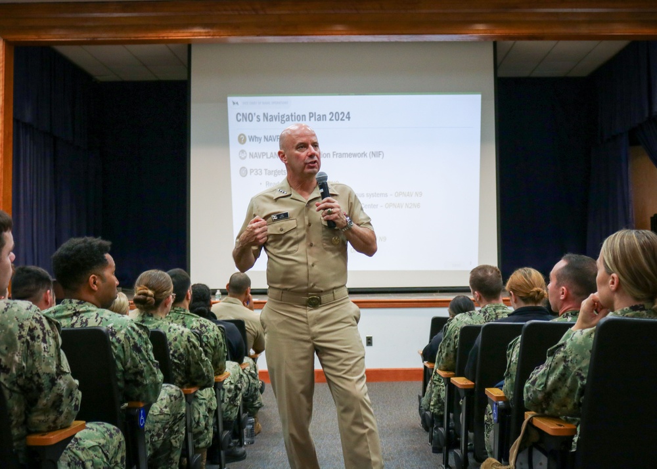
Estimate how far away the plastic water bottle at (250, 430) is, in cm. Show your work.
Edges: (249, 416), (249, 444)
Actual size ≈ 17.3 cm
Size in pixels = 444 - 416 = 28 px
Focal length ≈ 600 px
Distance from the camera = focal length * actual size / size in pixels = 600 * 17.3 / 28 = 370.7 cm
